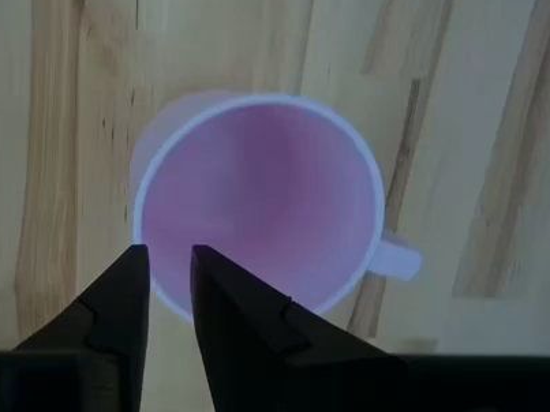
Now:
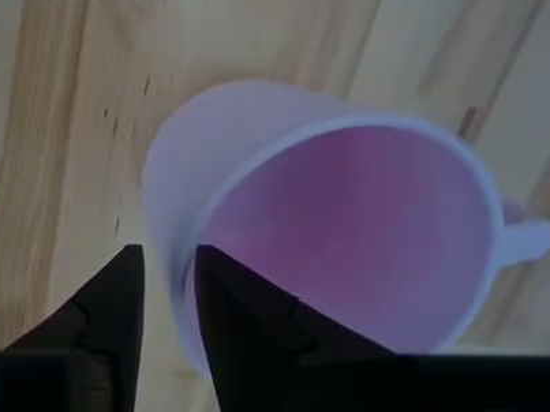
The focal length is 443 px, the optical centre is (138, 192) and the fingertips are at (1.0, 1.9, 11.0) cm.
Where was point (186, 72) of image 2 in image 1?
[163, 84]
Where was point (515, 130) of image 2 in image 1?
[459, 98]
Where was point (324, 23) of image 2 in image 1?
[268, 31]
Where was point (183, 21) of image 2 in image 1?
[154, 44]
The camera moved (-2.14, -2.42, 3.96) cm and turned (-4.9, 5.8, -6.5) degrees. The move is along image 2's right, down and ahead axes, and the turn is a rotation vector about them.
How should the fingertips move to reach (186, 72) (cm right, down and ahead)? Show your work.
In image 1: (163, 84)
Lens distortion: small
Without the rotation = (163, 84) rotated by (4.9, -5.8, 6.5) degrees = (133, 44)
Shift in x = 133 - 186 = -53 px
Pixels from centre = 133 - 138 = -5 px
Depth = (focal length * move right - pixels from centre * move ahead) / shift = (443 * (-2.14) - (-5) * 3.96) / (-53) = (-948.02 - (-19.8)) / (-53) = -928.22 / (-53) = 17.5 cm
Right of the camera = (x - centre x) * depth / focal length = (186 - 138) * 17.5 / 443 = 1.9 cm
Down from the camera = (y - centre y) * depth / focal length = (72 - 192) * 17.5 / 443 = -4.7 cm
Offset = (right, down, depth) - fingertips = (1.9, -4.7, 17.5) - (1.0, 1.9, 11.0) = (0.9, -6.6, 6.5) cm
Would closing now pinch that exact spot? no
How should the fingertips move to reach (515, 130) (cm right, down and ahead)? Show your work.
In image 1: (459, 98)
Lens distortion: small
Without the rotation = (459, 98) rotated by (4.9, -5.8, 6.5) degrees = (410, 98)
Shift in x = 410 - 515 = -105 px
Pixels from centre = 410 - 138 = 272 px
Depth = (focal length * move right - pixels from centre * move ahead) / shift = (443 * (-2.14) - 272 * 3.96) / (-105) = (-948.02 - 1077.12) / (-105) = -2025.14 / (-105) = 19.3 cm
Right of the camera: about 16.7 cm
Down from the camera: about -2.7 cm
Offset = (right, down, depth) - fingertips = (16.7, -2.7, 19.3) - (1.0, 1.9, 11.0) = (15.7, -4.6, 8.3) cm
Would closing now pinch that exact spot? no
